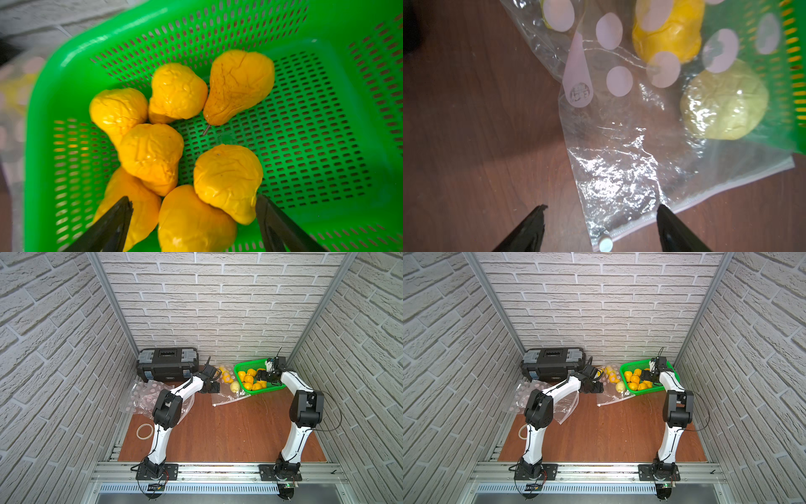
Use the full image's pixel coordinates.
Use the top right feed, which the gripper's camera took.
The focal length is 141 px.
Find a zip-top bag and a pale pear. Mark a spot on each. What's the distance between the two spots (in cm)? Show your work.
Zip-top bag: pixel (616, 152), depth ≈ 16.6 cm
Pale pear: pixel (723, 105), depth ≈ 12.7 cm
Difference in the image plane ≈ 10.4 cm
Depth difference = 16.6 − 12.7 = 3.9 cm
Total distance = √(difference in the image plane² + depth difference²) = √(10.4² + 3.9²) = 11.1 cm
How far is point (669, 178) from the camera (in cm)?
18.6
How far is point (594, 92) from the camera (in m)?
0.16
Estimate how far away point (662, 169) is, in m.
0.18
